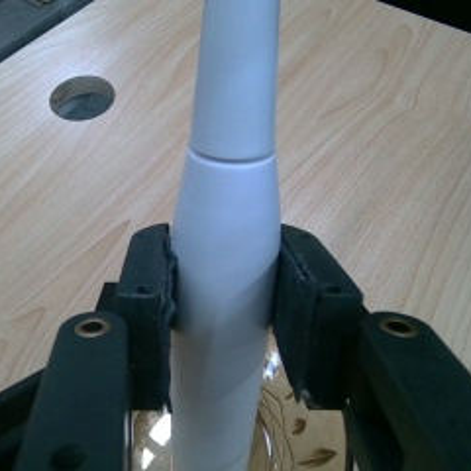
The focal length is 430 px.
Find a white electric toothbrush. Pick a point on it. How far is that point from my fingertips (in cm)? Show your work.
Where the fingertips would meet: at (213, 263), depth ≈ 11.4 cm
White electric toothbrush: at (226, 218), depth ≈ 8.6 cm
Ahead = object depth - fingertip depth = 8.6 - 11.4 = -2.8 cm
Right of the fingertips ≈ 0.0 cm
Down from the fingertips ≈ -1.1 cm
Total distance = sqrt(ahead^2 + right^2 + down^2) = sqrt((-2.8)^2 + 0.0^2 + (-1.1)^2) = 3.0 cm
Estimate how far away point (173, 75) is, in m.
0.331
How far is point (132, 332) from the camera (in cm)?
7.6
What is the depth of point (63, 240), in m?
0.257
